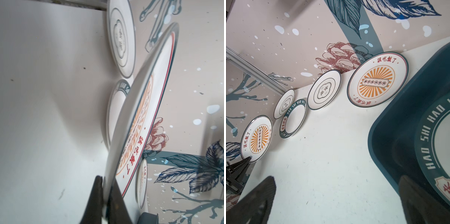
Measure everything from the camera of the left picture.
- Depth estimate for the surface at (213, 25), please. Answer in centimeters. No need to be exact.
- The surface at (213, 25) is at a depth of 32 centimeters.
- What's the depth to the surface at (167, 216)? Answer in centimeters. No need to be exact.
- The range from the camera to the surface at (167, 216) is 81 centimeters.
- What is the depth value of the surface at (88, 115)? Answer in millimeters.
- In this image, the depth of the surface at (88, 115) is roughly 196 millimeters.
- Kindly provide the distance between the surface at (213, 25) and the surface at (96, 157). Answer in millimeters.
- The direct distance between the surface at (213, 25) and the surface at (96, 157) works out to 403 millimeters.
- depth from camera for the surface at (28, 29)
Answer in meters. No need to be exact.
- The surface at (28, 29) is at a depth of 0.10 meters.
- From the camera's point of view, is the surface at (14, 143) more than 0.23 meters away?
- no
